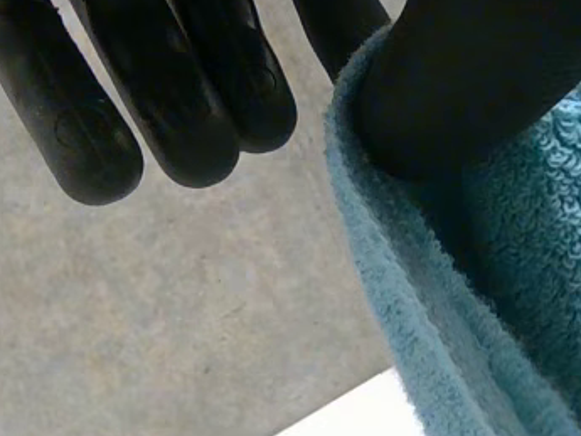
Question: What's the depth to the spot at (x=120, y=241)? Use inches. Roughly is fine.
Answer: 27

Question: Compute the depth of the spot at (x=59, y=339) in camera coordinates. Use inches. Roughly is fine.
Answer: 26

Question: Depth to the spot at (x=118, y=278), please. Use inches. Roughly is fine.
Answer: 27

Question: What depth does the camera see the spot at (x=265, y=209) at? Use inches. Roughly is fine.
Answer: 29

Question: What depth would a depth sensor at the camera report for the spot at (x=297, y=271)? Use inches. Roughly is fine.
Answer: 29

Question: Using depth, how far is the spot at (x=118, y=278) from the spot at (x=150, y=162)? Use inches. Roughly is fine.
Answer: 5

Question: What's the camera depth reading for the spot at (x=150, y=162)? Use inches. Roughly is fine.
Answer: 27

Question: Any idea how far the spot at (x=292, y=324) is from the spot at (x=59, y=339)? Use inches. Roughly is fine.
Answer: 10

